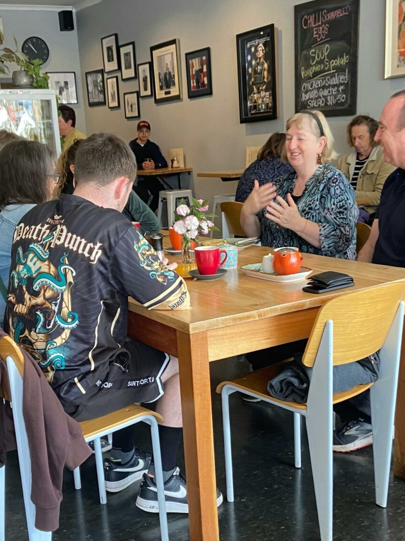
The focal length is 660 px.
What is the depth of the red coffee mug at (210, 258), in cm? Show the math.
Opposite edges: (195, 256), (226, 256)
True size ≈ 11.0 cm
Apparent size = 226 - 195 = 31 px
Depth = focal length × true size / apparent size = 660 × 11.0 / 31 = 234.2 cm
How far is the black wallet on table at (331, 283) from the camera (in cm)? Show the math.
Opposite edges: (302, 288), (353, 278)
True size ≈ 16.2 cm
Apparent size = √((353 - 302)² + (288 - 278)²) = 52 px
Depth = focal length × true size / apparent size = 660 × 16.2 / 52 = 205.6 cm
